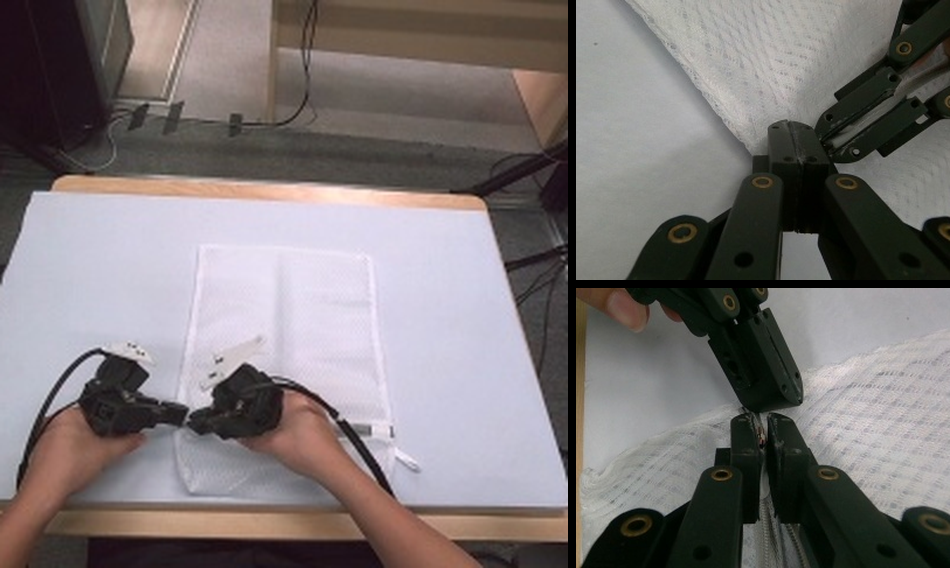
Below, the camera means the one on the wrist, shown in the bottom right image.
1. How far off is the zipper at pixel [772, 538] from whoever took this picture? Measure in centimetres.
~8.4 cm.
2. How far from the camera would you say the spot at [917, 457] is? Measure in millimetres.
~102 mm.
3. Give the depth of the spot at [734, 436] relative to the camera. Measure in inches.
~3.2 in.
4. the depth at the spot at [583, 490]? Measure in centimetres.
~12.4 cm.
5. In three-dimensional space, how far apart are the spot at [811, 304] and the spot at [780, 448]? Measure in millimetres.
~108 mm.
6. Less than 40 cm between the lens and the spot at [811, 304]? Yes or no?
Yes.
